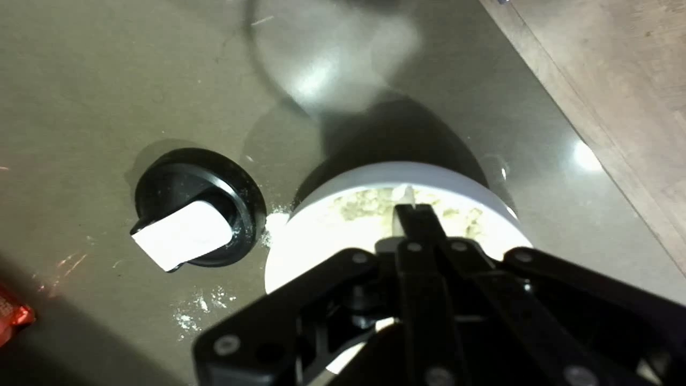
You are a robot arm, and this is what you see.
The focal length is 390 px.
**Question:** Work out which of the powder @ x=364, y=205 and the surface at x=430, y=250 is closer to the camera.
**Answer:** Weighing the powder @ x=364, y=205 against the surface at x=430, y=250 for camera distance, the nearer is the surface at x=430, y=250.

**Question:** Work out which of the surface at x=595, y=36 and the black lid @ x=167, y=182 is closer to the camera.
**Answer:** Weighing the surface at x=595, y=36 against the black lid @ x=167, y=182 for camera distance, the nearer is the black lid @ x=167, y=182.

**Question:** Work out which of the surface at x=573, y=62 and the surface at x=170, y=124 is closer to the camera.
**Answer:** Weighing the surface at x=573, y=62 against the surface at x=170, y=124 for camera distance, the nearer is the surface at x=170, y=124.

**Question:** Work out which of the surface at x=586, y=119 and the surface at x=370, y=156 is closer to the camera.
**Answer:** Weighing the surface at x=586, y=119 against the surface at x=370, y=156 for camera distance, the nearer is the surface at x=370, y=156.

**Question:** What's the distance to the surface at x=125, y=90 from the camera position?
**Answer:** The range from the camera to the surface at x=125, y=90 is 10.5 in.

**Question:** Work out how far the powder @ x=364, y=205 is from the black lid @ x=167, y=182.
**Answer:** From the powder @ x=364, y=205 to the black lid @ x=167, y=182 it is 5.8 in.

